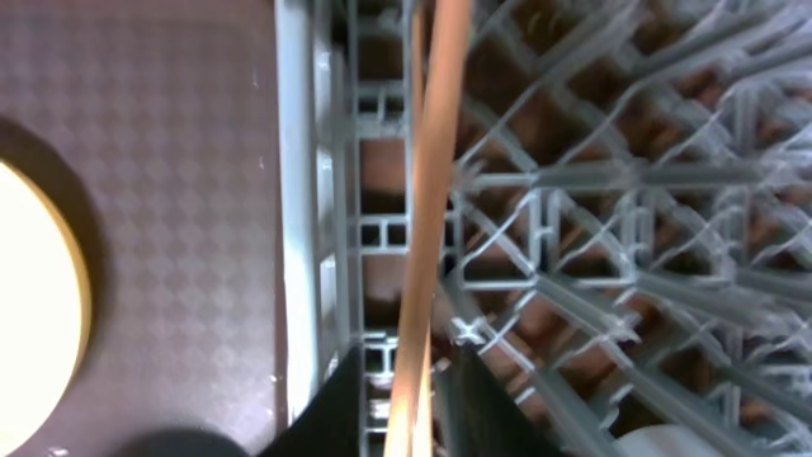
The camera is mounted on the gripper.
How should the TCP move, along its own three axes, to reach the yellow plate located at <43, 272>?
left by 7.6 inches; down by 1.7 inches; forward by 4.6 inches
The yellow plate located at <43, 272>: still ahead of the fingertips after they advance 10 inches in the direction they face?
no
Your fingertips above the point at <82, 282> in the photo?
no
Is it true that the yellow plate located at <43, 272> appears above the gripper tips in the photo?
yes
